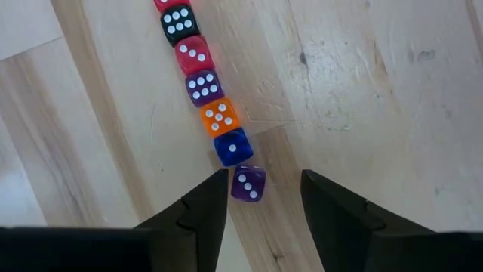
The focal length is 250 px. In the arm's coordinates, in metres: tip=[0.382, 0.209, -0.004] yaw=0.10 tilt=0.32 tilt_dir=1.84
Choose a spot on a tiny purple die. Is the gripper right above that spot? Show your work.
Tiny purple die: at (248, 183)
Going straight down, the gripper lands at: (266, 178)
Offset right in the picture ~ -0.008 m
Offset up in the picture ~ -0.002 m
Picture right, in the arm's axes = (cos(yaw), sin(yaw)) = (cos(0.10), sin(0.10)) = (0.995, 0.100)
Picture up, in the arm's axes = (-sin(yaw), cos(yaw)) = (-0.100, 0.995)
Move = offset right * picture right + offset up * picture up = -0.008 * (0.995, 0.100) + (-0.002) * (-0.100, 0.995) = (-0.008, -0.003) m
New position = tip + move = (0.382, 0.209) + (-0.008, -0.003) = (0.374, 0.206) m
Distance to move = sqrt((-0.008)**2 + (-0.003)**2) = 0.009 m
Lined up (within 0.02 m)? 0.009 < 0.02, so yes
